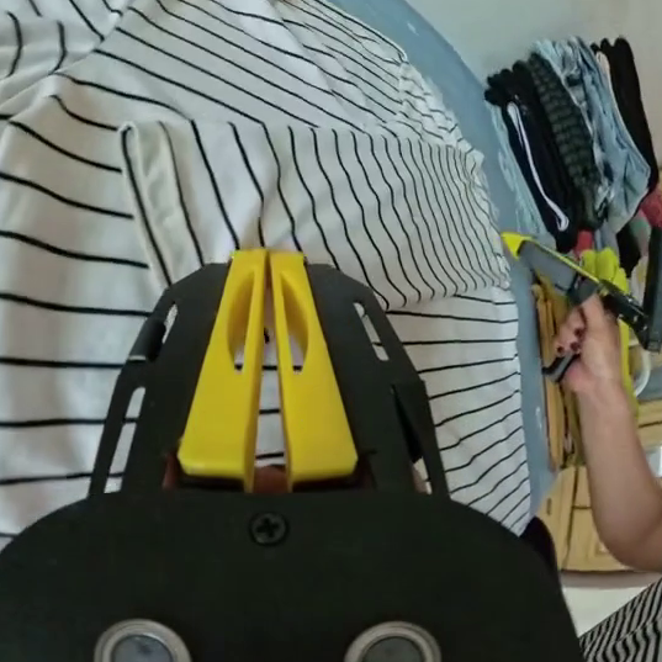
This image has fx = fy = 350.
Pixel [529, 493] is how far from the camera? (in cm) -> ~53.8 centimeters
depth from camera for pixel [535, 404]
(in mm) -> ~622 millimeters
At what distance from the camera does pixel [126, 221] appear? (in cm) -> ~17.2 centimeters
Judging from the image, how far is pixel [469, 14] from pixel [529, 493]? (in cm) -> ~114.2 centimeters
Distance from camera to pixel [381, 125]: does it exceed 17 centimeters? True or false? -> true
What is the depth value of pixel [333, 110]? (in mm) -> ~324 millimeters
